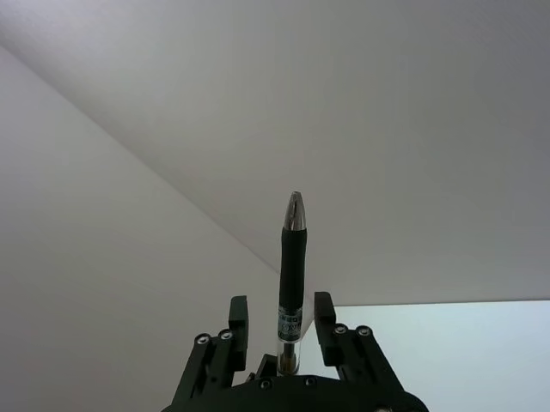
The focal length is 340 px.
In this picture, how far from the camera is the pen at pixel (292, 258)?
Roughly 14.5cm

In this picture, how far from the camera is point (518, 33)?
Roughly 21.2cm

In this picture, how far from the camera is point (418, 385)?
Roughly 46.2cm

